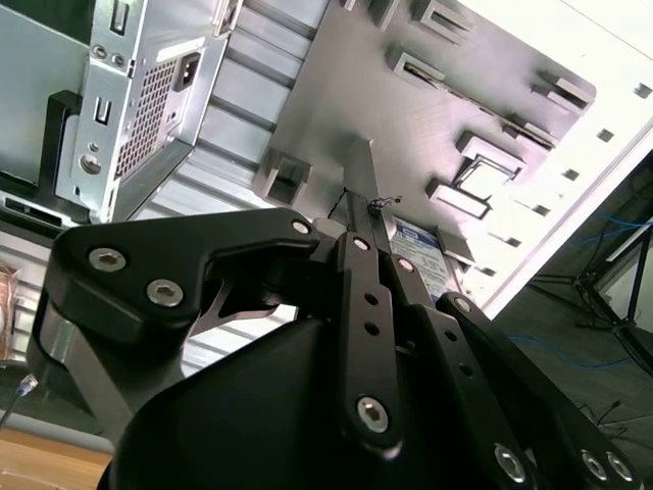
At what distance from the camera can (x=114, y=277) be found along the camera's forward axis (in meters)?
0.071

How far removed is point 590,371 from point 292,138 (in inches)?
69.94

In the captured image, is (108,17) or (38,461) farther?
(38,461)

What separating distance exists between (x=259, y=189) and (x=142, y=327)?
30.5 cm

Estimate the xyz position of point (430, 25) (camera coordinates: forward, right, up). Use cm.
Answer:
(27.1, 7.1, 14.7)

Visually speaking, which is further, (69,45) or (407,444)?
(69,45)

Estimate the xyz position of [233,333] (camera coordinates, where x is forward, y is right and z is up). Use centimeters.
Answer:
(46.7, -10.7, -10.5)

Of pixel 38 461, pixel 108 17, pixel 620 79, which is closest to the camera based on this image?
pixel 108 17

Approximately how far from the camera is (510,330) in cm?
150.6

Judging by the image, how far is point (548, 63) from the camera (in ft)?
0.990

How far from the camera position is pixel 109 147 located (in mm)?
173

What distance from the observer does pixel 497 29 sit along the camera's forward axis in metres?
0.290

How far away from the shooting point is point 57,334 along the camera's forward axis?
0.247ft

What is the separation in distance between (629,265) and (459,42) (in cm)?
125.7

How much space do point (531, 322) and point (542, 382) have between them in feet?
5.149

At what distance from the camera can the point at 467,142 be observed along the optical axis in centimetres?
32.5

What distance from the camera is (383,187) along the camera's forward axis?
360 millimetres

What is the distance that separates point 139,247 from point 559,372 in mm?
1891

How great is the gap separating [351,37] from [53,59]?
0.200m

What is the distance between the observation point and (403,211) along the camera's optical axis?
14.63 inches

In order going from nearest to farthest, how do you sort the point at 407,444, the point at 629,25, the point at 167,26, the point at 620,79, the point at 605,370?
the point at 407,444 < the point at 167,26 < the point at 629,25 < the point at 620,79 < the point at 605,370

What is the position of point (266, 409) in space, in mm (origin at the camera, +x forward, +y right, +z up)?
(64, -9, -27)

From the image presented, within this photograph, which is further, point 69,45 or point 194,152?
point 194,152
